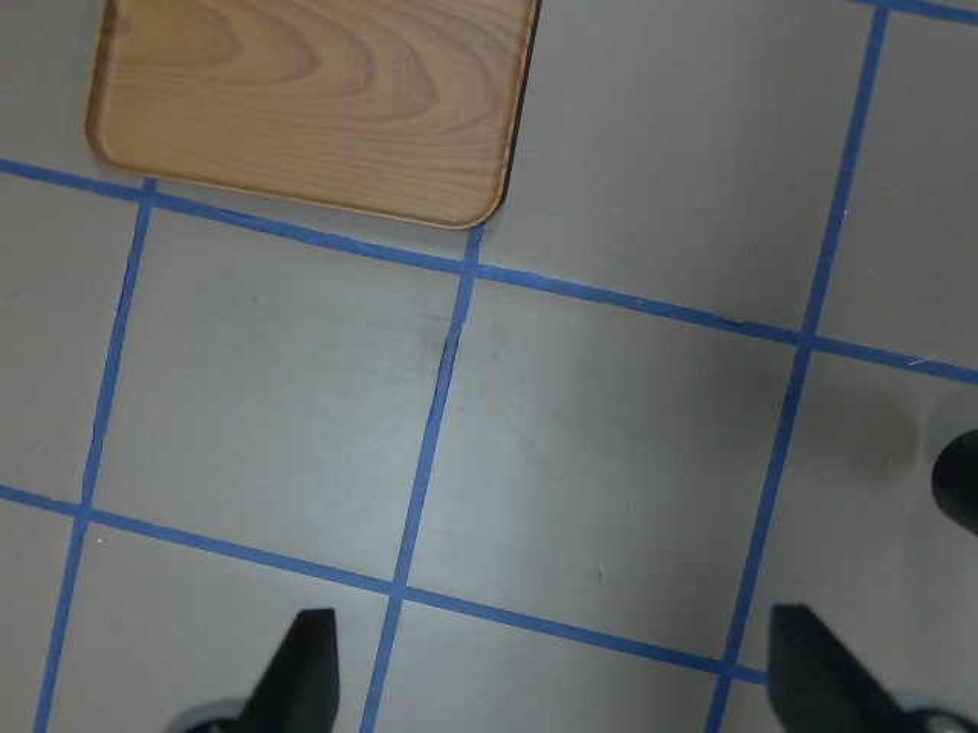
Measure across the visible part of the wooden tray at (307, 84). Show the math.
True size ~ 31.2 cm
Opposite edges: (97, 46), (516, 118)
Apparent size = sqrt((516 - 97)**2 + (118 - 46)**2) = 425 px
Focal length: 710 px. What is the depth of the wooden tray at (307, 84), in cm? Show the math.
Depth = focal length * true size / apparent size = 710 * 31.2 / 425 = 52.1 cm
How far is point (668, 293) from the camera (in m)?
0.498
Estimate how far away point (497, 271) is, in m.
0.505
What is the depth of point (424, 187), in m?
0.504
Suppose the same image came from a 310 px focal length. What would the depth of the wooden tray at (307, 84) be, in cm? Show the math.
Depth = focal length * true size / apparent size = 310 * 31.2 / 425 = 22.8 cm
